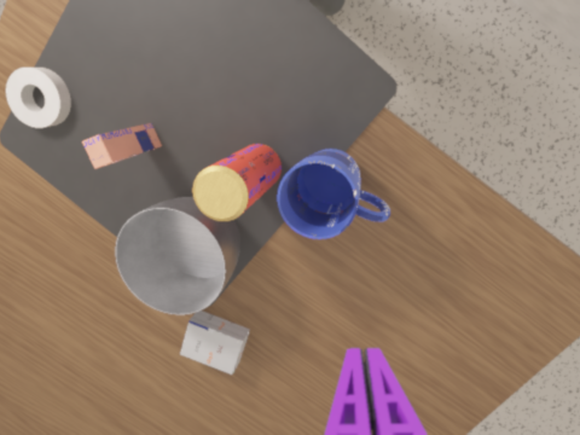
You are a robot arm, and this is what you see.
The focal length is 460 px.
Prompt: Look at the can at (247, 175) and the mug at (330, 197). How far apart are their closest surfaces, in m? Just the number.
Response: 0.020

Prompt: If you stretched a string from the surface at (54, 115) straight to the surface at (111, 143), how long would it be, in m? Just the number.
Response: 0.136

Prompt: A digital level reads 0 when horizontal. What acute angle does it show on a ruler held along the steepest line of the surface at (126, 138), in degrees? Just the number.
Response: 90

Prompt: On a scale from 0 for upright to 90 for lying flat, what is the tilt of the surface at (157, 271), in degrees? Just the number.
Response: 9

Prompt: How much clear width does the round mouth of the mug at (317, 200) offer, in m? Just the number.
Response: 0.074

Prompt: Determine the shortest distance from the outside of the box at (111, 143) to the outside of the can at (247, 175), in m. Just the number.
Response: 0.098

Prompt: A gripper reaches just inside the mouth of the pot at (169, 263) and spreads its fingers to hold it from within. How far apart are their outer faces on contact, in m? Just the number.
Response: 0.126

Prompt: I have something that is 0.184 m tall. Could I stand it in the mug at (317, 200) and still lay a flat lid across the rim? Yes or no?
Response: no

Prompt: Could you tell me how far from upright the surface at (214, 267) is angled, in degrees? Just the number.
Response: 90

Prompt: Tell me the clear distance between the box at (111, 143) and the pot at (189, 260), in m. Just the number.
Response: 0.058

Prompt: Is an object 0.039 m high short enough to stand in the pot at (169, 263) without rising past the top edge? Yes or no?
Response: yes

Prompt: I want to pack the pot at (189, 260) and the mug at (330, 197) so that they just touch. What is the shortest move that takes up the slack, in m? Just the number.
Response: 0.085

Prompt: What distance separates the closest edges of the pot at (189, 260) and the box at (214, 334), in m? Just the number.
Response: 0.048

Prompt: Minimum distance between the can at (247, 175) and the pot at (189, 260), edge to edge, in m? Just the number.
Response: 0.035

